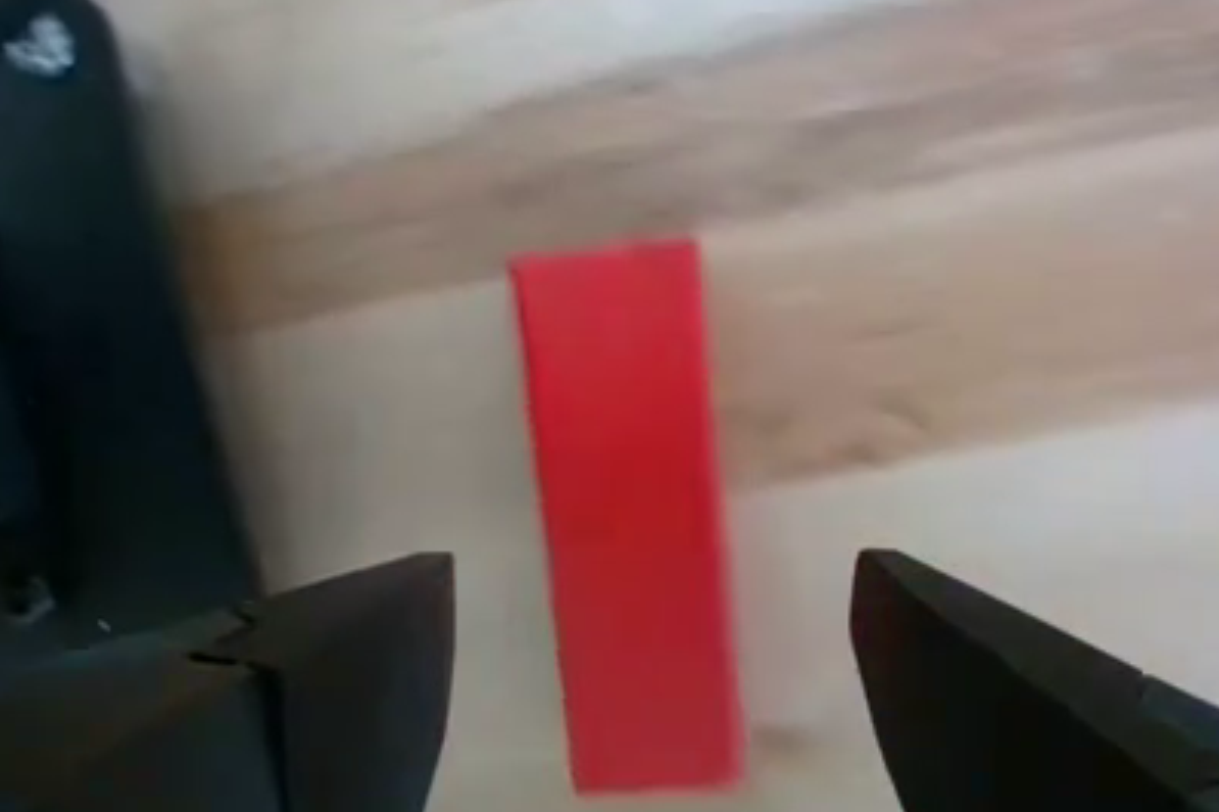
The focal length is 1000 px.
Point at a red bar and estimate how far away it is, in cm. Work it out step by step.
Location: (629, 507)
Edges: (603, 248), (657, 791)
Apparent size = √((657 - 603)² + (791 - 248)²) = 546 px
True size ≈ 9.3 cm
Distance = focal length × true size / apparent size = 1000 × 9.3 / 546 = 17.0 cm
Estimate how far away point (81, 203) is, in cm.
15.2
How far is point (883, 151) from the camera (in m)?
0.164
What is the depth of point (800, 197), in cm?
16.7
